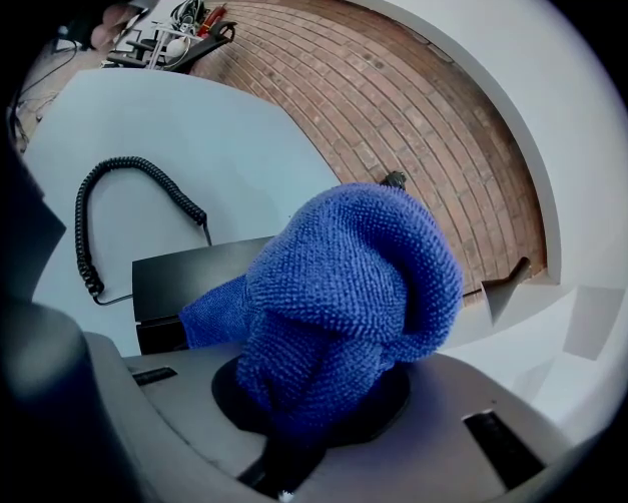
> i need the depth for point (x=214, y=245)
about 102 millimeters
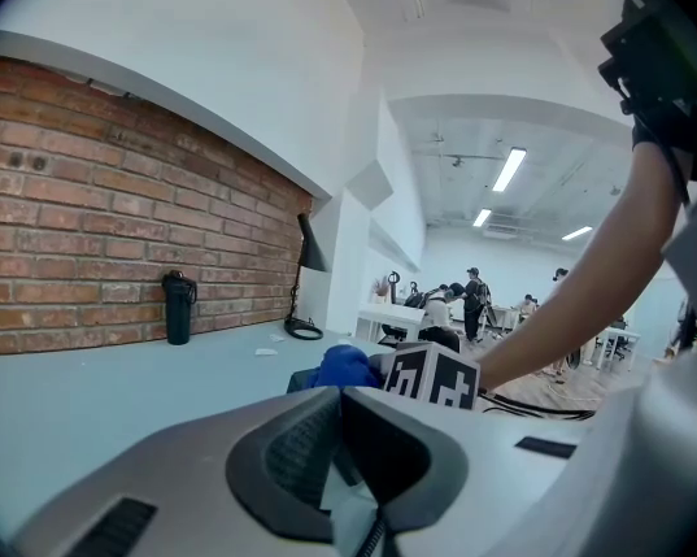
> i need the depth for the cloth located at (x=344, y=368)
about 221 millimeters
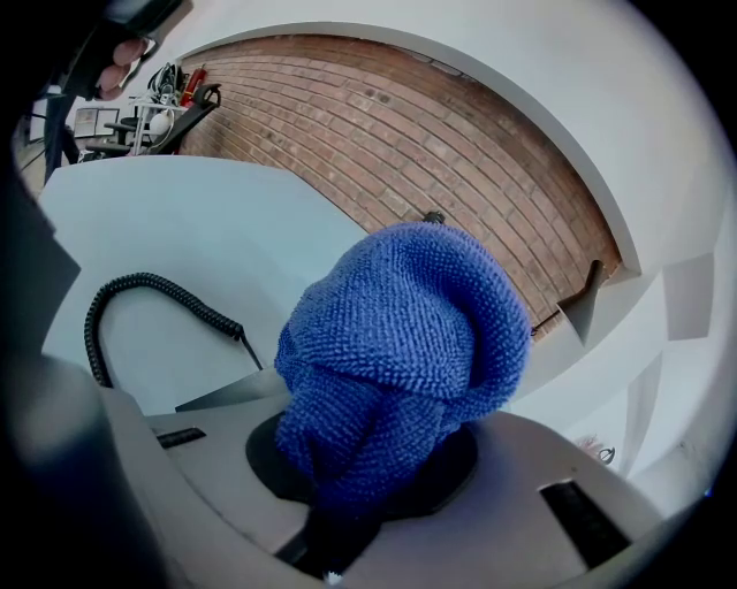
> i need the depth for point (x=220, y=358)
about 118 millimeters
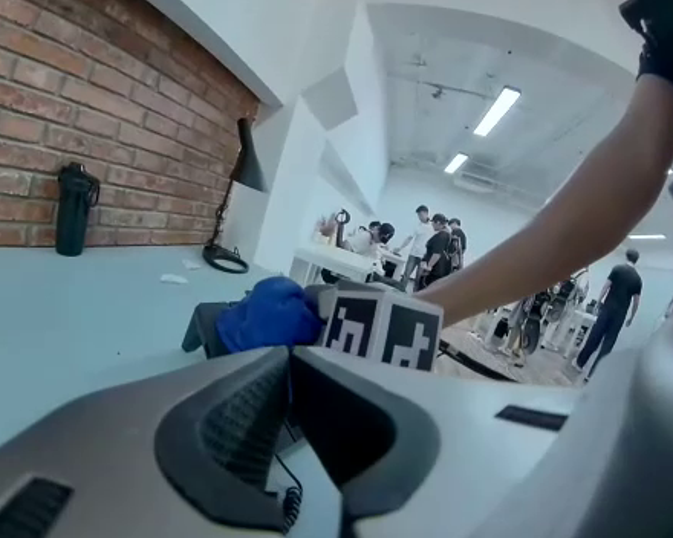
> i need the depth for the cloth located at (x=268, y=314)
about 221 millimeters
